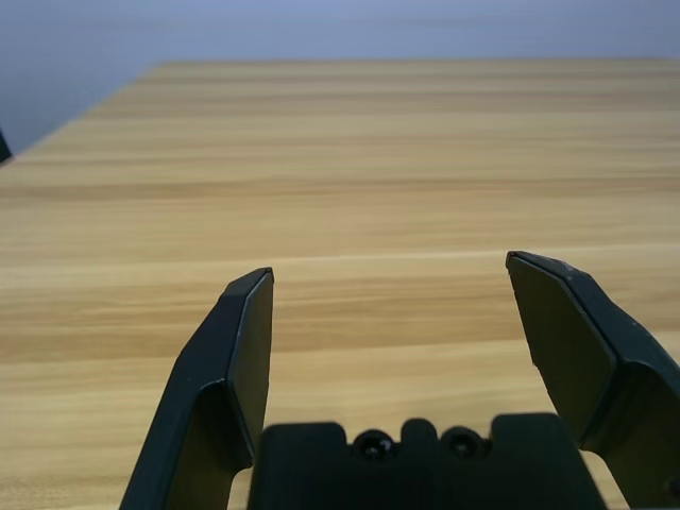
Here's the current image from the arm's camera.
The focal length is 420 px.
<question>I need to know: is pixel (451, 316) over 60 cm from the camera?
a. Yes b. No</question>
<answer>b</answer>
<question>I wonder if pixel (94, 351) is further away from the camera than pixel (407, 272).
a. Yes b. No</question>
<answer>b</answer>
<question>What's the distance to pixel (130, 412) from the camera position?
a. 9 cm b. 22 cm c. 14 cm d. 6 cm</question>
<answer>b</answer>
